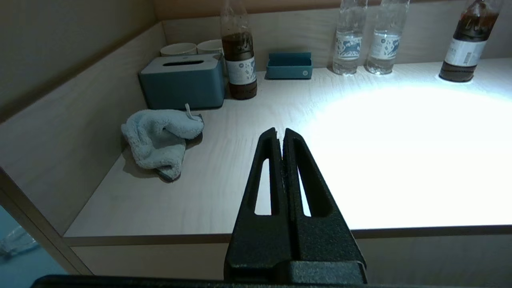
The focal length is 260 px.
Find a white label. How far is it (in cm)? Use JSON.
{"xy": [465, 51], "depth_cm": 55.8}
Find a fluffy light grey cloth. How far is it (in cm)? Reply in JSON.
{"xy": [157, 129], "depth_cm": 41.1}
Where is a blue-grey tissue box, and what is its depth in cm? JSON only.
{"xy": [182, 79], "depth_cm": 51.8}
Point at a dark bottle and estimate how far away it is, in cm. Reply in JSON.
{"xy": [479, 16], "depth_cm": 52.7}
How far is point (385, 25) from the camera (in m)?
0.598
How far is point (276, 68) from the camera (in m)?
0.649
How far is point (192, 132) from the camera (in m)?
0.440
